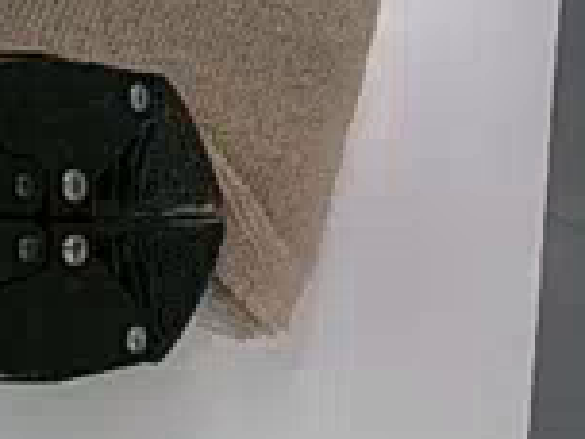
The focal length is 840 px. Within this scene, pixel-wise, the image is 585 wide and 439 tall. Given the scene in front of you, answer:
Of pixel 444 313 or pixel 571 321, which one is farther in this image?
pixel 571 321

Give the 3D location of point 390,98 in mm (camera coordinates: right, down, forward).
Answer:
(37, -45, 314)

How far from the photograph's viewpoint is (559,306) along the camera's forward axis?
1.61 meters

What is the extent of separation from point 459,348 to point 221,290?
0.358 ft

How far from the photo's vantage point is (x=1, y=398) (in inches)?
9.06

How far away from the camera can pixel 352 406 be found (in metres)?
0.29

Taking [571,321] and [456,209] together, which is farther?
[571,321]

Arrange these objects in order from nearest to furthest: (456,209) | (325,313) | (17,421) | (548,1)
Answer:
(17,421), (325,313), (456,209), (548,1)

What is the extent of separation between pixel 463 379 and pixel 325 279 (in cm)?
7.4

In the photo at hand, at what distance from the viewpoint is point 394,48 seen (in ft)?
1.05

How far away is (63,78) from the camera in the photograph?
0.16 meters

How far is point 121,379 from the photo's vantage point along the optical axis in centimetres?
24.6

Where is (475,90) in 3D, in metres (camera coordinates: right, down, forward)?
(0.076, -0.054, 0.341)

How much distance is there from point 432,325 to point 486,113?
0.10 metres

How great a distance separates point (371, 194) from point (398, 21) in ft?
0.23

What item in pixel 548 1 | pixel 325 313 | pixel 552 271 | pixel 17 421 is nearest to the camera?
pixel 17 421

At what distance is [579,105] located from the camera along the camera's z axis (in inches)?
68.01

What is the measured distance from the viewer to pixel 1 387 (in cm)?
23.0

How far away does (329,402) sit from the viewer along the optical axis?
281 millimetres

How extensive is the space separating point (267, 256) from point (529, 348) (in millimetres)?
139

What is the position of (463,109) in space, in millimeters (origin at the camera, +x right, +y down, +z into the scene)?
(70, -45, 335)

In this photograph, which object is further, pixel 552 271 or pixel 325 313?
pixel 552 271

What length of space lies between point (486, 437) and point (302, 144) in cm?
13.8
